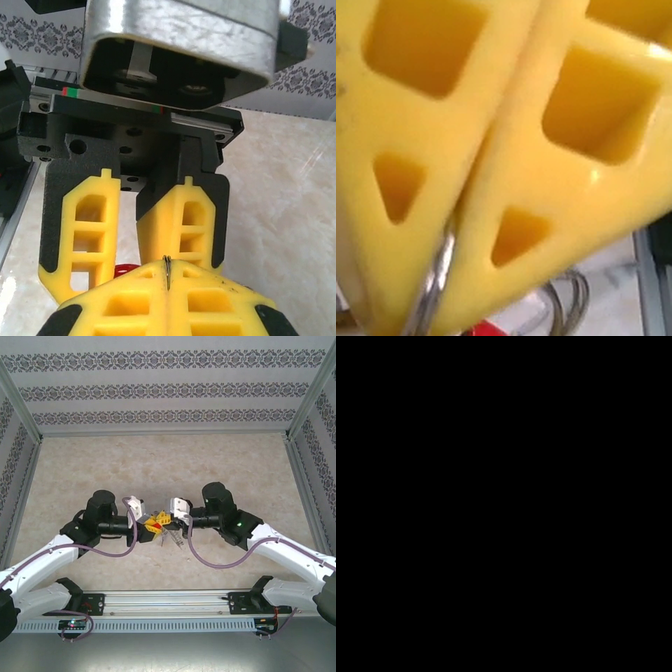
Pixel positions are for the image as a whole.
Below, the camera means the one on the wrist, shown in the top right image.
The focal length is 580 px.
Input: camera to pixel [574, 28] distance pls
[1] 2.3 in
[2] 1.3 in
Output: 1
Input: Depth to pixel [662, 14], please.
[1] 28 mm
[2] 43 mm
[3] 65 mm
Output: 3
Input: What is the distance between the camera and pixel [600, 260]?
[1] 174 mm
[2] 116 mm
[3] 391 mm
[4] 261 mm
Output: 3
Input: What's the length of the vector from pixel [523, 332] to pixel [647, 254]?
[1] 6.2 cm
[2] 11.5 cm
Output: 2
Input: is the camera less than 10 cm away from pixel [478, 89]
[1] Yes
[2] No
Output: 1
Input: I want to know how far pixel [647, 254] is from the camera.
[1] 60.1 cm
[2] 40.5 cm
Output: 2
